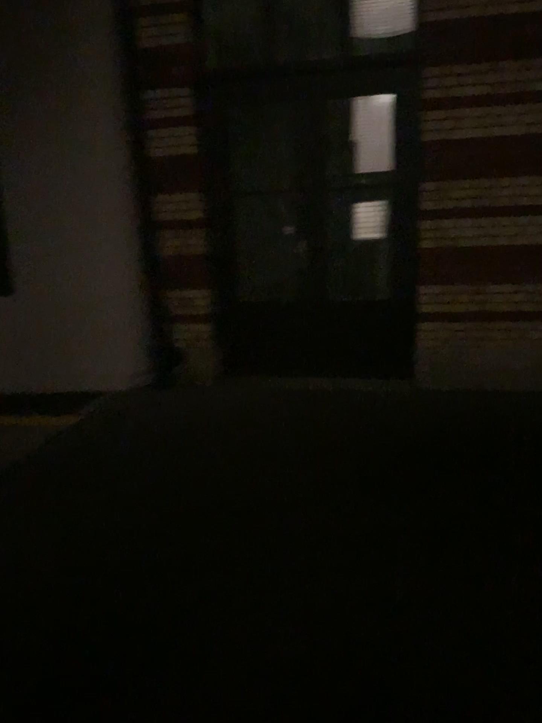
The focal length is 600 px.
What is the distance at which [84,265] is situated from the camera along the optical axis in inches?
194

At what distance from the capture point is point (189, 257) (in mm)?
4988

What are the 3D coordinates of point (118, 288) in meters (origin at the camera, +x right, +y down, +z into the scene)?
(-1.25, -0.54, 5.00)

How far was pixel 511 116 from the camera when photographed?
4.22 metres

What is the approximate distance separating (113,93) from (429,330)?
306cm

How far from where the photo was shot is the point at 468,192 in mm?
4422

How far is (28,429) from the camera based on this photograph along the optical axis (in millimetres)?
4316

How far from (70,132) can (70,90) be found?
1.02 ft

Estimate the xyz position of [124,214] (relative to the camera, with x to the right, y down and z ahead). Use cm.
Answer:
(-118, -113, 489)

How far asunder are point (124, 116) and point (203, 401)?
2309 millimetres

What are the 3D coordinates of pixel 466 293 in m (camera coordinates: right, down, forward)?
(1.49, -0.45, 4.59)

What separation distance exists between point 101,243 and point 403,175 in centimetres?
247

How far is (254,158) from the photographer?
495 cm

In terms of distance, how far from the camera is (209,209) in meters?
4.97

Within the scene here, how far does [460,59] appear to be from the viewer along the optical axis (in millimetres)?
4258

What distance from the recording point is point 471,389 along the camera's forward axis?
15.2ft
